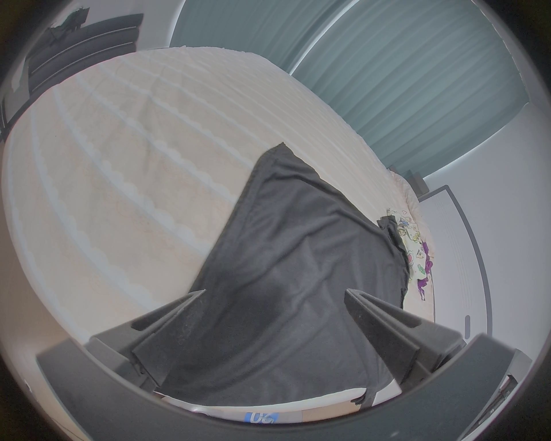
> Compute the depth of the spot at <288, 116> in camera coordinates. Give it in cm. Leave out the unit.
41.4
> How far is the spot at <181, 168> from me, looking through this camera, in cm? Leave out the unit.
17.6
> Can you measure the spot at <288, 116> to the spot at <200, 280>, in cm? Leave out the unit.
49.2
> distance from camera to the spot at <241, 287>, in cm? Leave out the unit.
15.5
